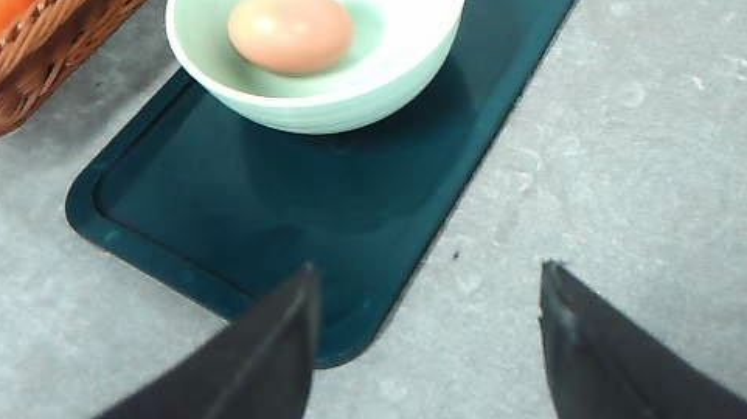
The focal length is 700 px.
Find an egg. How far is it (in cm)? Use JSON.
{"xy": [291, 28], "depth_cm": 32.6}
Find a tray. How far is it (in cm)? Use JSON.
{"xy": [204, 197], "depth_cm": 32.4}
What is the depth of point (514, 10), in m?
0.37
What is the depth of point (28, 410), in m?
0.28
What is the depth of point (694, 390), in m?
0.08
